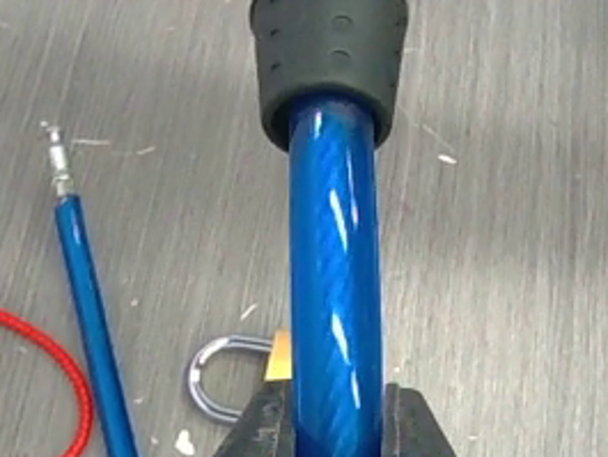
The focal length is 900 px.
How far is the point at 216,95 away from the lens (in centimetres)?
45.2

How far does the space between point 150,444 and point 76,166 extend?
13.8 cm

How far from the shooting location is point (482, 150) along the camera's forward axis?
445 mm

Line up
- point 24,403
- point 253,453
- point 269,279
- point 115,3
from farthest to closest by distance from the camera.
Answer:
point 115,3, point 269,279, point 24,403, point 253,453

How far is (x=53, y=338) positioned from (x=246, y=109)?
5.69 inches

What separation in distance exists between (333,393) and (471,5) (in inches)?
15.93

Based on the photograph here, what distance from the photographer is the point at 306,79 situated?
0.124m

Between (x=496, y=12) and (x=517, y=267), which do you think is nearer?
(x=517, y=267)

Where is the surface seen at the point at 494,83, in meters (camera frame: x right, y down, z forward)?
(0.098, -0.073, 0.463)

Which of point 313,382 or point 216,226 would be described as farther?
point 216,226

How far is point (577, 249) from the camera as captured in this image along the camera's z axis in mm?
424

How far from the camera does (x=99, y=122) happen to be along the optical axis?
441 mm

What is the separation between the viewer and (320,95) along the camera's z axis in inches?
4.96

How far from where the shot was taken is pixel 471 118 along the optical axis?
1.487 ft

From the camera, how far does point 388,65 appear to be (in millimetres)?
128

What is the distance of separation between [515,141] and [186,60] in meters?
0.168

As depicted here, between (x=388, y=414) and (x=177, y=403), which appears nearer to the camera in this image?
(x=388, y=414)

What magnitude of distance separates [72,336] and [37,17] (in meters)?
0.173

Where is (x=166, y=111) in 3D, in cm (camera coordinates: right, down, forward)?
(-6.6, -5.6, 44.6)

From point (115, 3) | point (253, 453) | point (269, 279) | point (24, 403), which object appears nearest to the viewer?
point (253, 453)

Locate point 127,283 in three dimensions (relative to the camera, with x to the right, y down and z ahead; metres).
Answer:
(-0.079, 0.025, 0.405)

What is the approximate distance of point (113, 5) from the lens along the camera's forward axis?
473mm
